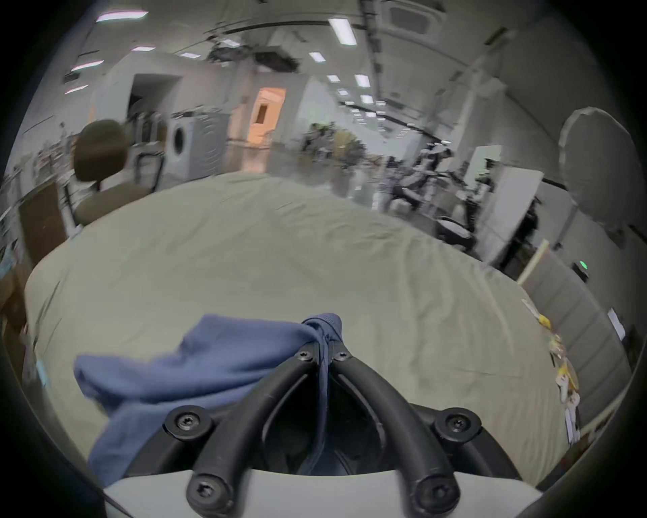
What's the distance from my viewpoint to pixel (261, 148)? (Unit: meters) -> About 5.267 meters.
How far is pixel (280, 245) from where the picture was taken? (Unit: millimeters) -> 453 millimeters, roughly.
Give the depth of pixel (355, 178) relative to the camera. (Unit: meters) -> Its depth is about 5.066 meters.
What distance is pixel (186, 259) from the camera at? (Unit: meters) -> Roughly 0.321 meters.
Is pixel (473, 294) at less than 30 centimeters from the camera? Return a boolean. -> false
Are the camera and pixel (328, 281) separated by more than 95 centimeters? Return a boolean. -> false
